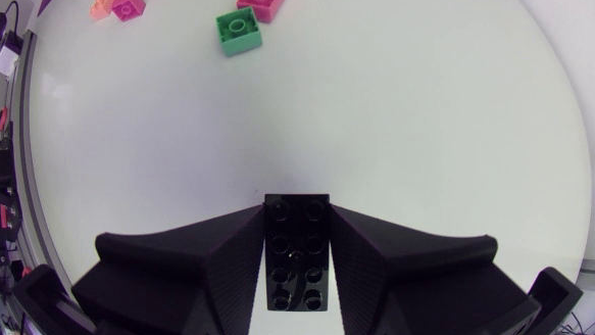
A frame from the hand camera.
The spot at pixel (452, 28) nearer to the lens than the spot at pixel (306, 308)? Return a boolean. Answer: false
Let me know the depth of the spot at pixel (413, 192). Report lengths in inches. Answer: approximately 6.5 inches
How much distance lies between the spot at pixel (295, 328) and the spot at pixel (306, 308), point to point in inches? Answer: approximately 2.9 inches
How far does the spot at pixel (412, 111) lie from the point of view of this shot in inches? Answer: approximately 6.7 inches
Work out how far the spot at pixel (334, 183) is from the camera's viewpoint. Report lengths in inches. Answer: approximately 6.4 inches
Find the real distance, not the image one, between the spot at pixel (412, 111) and the spot at pixel (334, 183). Report lengths in inches. Answer: approximately 3.5 inches
Guess how far the spot at pixel (494, 97) is from the lens. Report lengths in inches. Answer: approximately 6.8 inches
